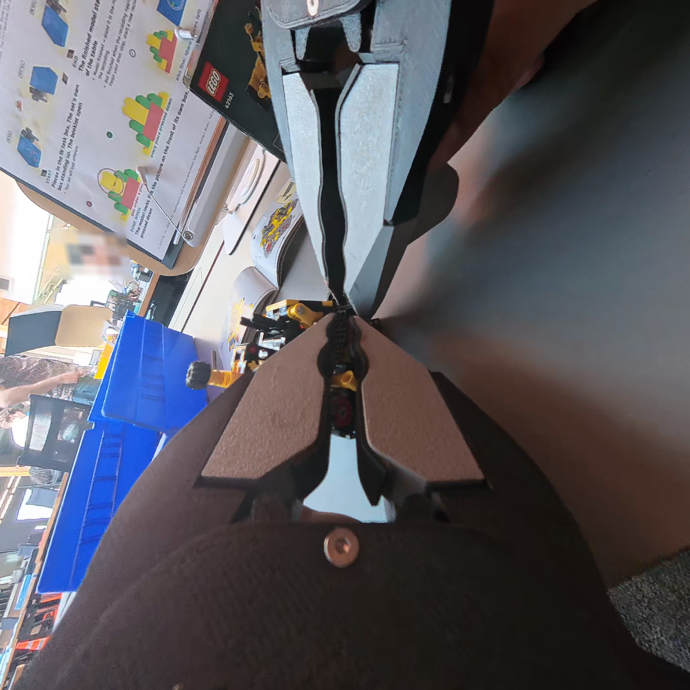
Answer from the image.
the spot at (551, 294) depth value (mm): 106
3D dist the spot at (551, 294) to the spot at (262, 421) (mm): 109
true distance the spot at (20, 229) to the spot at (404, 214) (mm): 7199
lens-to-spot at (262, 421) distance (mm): 78
